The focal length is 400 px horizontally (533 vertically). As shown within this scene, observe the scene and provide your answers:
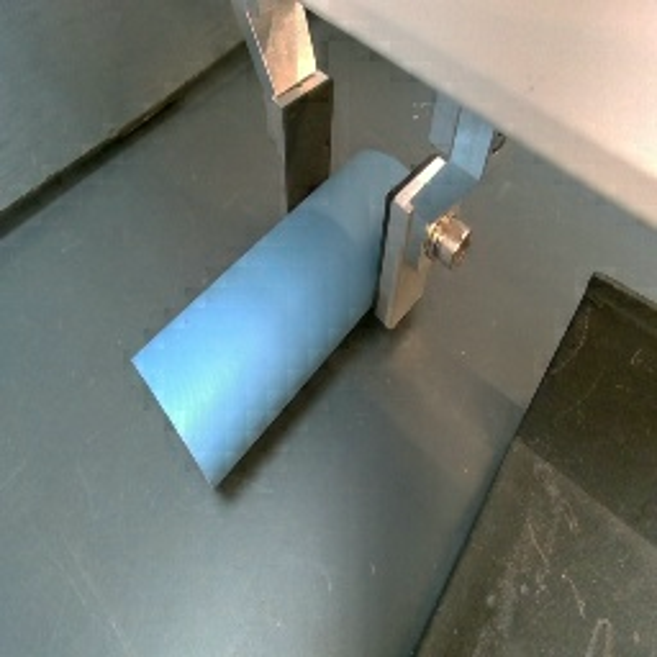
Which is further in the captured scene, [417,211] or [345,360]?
[345,360]

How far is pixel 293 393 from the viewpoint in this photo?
12.4 cm

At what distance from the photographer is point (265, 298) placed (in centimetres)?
12.2

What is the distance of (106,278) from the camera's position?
0.165m

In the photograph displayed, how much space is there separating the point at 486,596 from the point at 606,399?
1.98 inches

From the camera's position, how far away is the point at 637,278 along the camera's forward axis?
0.151 m

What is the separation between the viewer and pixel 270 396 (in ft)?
0.391

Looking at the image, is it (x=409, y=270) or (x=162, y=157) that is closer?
(x=409, y=270)

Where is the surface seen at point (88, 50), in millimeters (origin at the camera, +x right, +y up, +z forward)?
(-112, 102, 193)

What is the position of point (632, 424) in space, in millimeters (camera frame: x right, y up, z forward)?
(81, -18, 103)

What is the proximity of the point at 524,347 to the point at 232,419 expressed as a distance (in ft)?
0.330

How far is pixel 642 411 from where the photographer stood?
0.333 ft

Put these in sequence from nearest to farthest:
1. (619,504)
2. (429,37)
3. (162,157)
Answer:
(429,37), (619,504), (162,157)

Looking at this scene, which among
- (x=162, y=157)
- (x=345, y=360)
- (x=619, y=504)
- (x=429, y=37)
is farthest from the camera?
(x=162, y=157)

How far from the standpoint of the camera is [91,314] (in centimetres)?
15.6

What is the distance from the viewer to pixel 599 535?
104 millimetres

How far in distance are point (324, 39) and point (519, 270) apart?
16.9 cm

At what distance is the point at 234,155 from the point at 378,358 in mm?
112

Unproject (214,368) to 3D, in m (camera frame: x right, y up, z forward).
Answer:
(-0.030, -0.008, 0.114)

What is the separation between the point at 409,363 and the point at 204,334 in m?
0.069

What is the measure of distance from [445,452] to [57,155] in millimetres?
196

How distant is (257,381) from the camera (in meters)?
0.118

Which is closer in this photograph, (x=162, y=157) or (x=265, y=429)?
(x=265, y=429)
